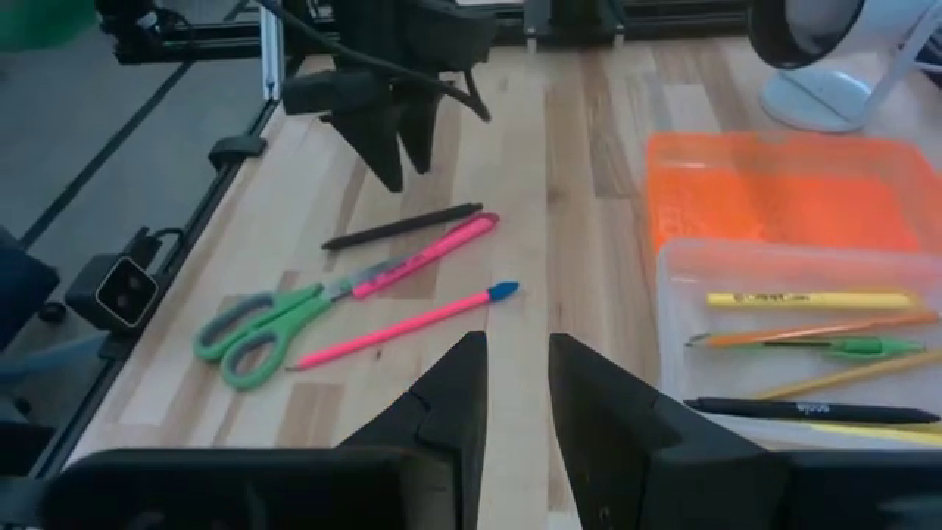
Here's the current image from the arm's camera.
Looking at this shot, is the black pen at (714, 405) on the left side of the fingertips? True or false?
false
If someone slid the yellow highlighter at (738, 301) over to the black pen at (714, 405), would it travel up or down in the frame?
down
To come in line with the gripper, should the yellow highlighter at (738, 301) be moved right or left in this photo?
left
